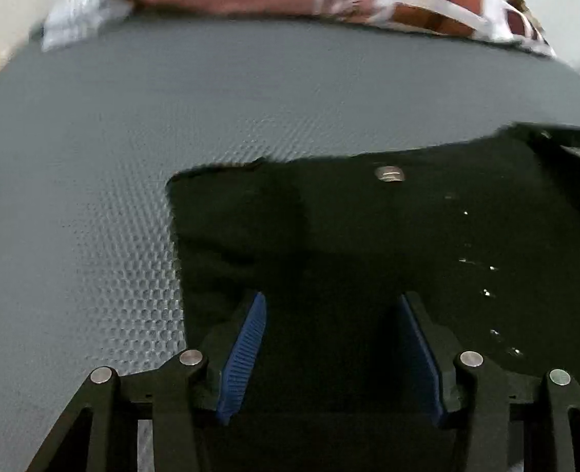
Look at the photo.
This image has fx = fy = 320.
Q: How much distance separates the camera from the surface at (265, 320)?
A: 12.4 cm
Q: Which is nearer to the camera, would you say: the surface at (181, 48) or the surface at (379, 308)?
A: The surface at (379, 308)
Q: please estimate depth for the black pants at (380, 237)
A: 14.3 cm
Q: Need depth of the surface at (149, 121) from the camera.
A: 21.3 cm
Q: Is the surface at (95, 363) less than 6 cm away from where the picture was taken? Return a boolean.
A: False
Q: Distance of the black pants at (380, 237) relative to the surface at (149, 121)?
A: 18.8 cm
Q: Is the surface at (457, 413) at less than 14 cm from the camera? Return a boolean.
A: True
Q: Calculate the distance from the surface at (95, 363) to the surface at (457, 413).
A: 15.7 cm
